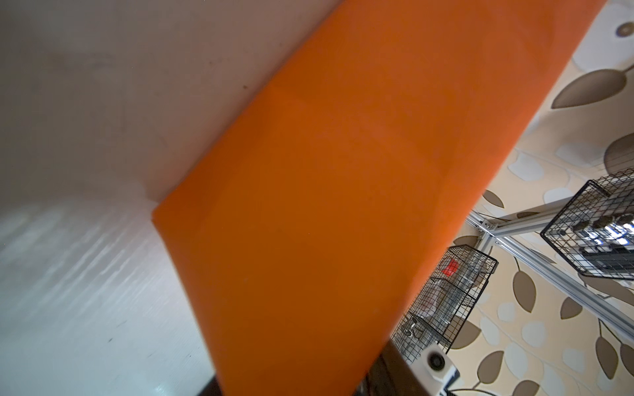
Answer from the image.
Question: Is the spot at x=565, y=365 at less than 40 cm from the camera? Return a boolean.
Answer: false

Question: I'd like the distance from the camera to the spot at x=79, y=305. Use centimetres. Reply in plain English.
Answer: Looking through the camera, the spot at x=79, y=305 is about 7.3 cm away.

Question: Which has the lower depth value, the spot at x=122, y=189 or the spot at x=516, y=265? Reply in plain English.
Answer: Of the spot at x=122, y=189 and the spot at x=516, y=265, nearest the camera position is the spot at x=122, y=189.

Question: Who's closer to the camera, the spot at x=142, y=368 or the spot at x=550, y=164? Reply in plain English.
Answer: Of the spot at x=142, y=368 and the spot at x=550, y=164, nearest the camera position is the spot at x=142, y=368.

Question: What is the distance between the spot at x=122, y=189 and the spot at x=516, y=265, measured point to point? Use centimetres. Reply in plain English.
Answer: The segment joining the spot at x=122, y=189 and the spot at x=516, y=265 has a length of 100.9 cm.

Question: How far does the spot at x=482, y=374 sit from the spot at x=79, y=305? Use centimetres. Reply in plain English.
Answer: Going straight from the spot at x=79, y=305 to the spot at x=482, y=374 covers 94.7 cm.

